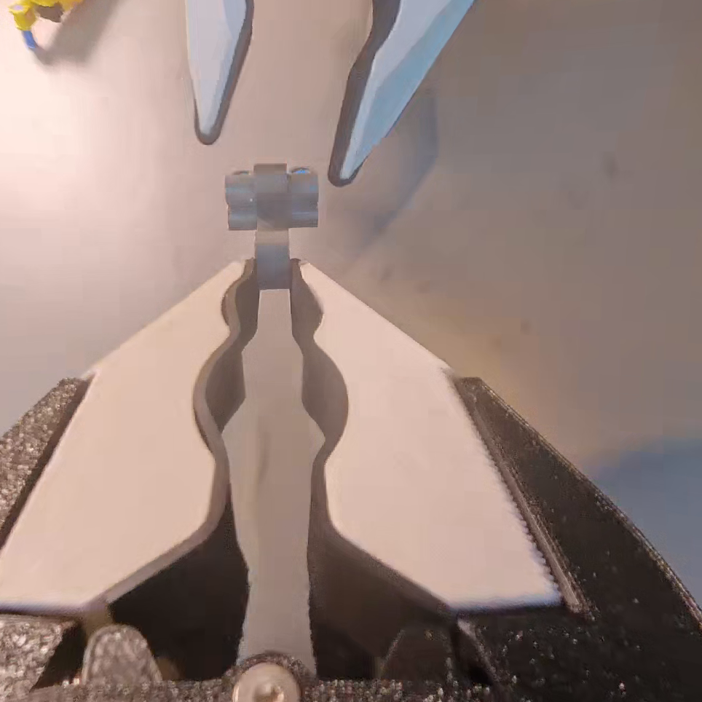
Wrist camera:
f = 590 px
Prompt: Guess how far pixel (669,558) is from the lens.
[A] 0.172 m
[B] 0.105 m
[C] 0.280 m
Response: A

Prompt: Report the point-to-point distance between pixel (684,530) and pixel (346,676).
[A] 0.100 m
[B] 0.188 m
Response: A

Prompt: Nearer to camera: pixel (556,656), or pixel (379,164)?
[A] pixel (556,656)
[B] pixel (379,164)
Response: A

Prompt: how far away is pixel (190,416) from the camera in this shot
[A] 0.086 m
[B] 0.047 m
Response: A

